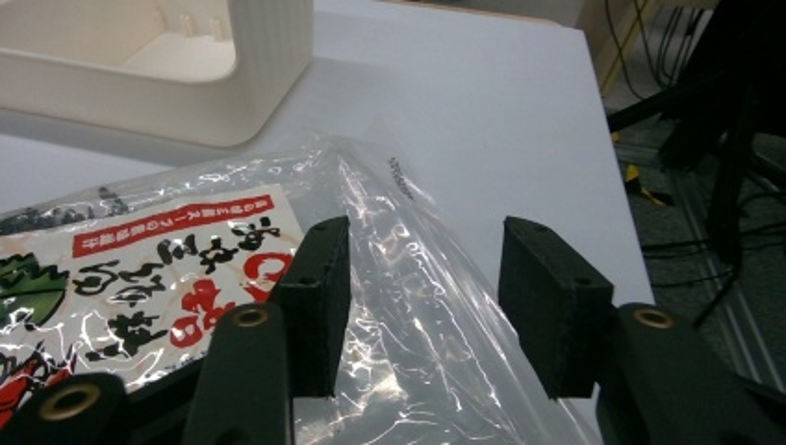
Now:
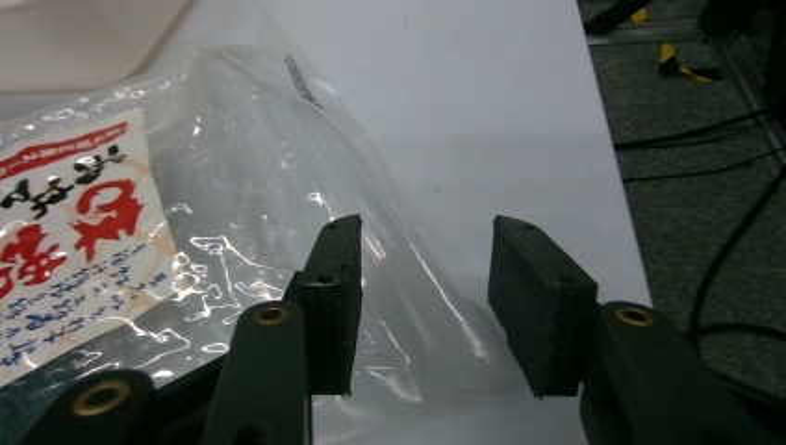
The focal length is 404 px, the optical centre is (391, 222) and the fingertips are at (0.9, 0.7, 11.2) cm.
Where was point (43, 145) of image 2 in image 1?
[203, 204]
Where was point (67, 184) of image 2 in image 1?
[231, 247]
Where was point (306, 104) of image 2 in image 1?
[405, 200]
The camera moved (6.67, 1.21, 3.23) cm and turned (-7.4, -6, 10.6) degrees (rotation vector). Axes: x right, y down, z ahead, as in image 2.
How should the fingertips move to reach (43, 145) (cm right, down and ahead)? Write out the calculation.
Match in image 1: (203, 204)
Lens distortion: small
Corrected for the turn = (203, 204) rotated by (7.4, 6, -10.6) degrees = (246, 183)
Parallax in x = 246 - 43 = 203 px
Pixels from centre = 246 - 391 = -145 px
Depth = (focal length * move right - pixels from centre * move ahead) / parallax = (404 * 6.67 - (-145) * 3.23) / 203 = (2694.68 - (-468.35)) / 203 = 3163.03 / 203 = 15.6 cm
Right of the camera ≈ -13.6 cm
Down from the camera ≈ -3.0 cm
From the fingertips = (right, down, depth) - fingertips = (-13.6, -3.0, 15.6) - (0.9, 0.7, 11.2) = (-14.5, -3.7, 4.4) cm
Would the fingertips close on that exact spot? no
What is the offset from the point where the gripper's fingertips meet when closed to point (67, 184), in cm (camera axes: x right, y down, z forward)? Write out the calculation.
Match in image 1: (231, 247)
Lens distortion: small
Corrected for the turn = (231, 247) rotated by (7.4, 6, -10.6) degrees = (281, 219)
Parallax in x = 281 - 67 = 214 px
Pixels from centre = 281 - 391 = -110 px
Depth = (focal length * move right - pixels from centre * move ahead) / parallax = (404 * 6.67 - (-110) * 3.23) / 214 = (2694.68 - (-355.3)) / 214 = 3049.98 / 214 = 14.3 cm
Right of the camera = (x - centre x) * depth / focal length = (67 - 391) * 14.3 / 404 = -11.5 cm
Down from the camera = (y - centre y) * depth / focal length = (184 - 222) * 14.3 / 404 = -1.3 cm
From the fingertips = (right, down, depth) - fingertips = (-11.5, -1.3, 14.3) - (0.9, 0.7, 11.2) = (-12.4, -2.0, 3.1) cm
Would the fingertips close on that exact spot? no
